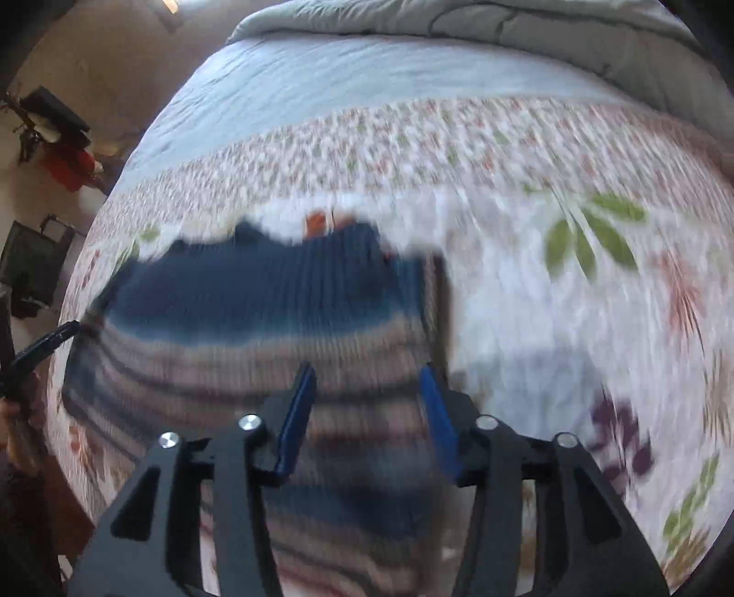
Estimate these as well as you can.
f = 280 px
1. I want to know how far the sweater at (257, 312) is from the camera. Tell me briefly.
195 mm.
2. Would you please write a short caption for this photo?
Robot gripper above a striped garment on a bed
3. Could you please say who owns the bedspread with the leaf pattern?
Sorry, the photo can't tell us that.
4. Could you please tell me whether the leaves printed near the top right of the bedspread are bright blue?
No, those leaves are green.
